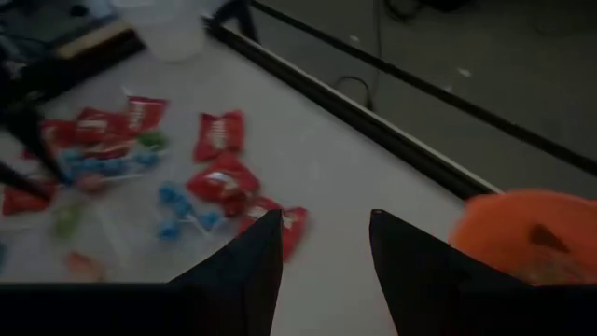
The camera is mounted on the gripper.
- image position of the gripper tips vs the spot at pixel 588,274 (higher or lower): higher
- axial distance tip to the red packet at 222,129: 13.3 in
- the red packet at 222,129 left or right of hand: left
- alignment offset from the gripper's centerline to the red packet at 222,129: left 5.0 in, down 1.8 in
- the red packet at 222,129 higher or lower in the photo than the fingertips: higher
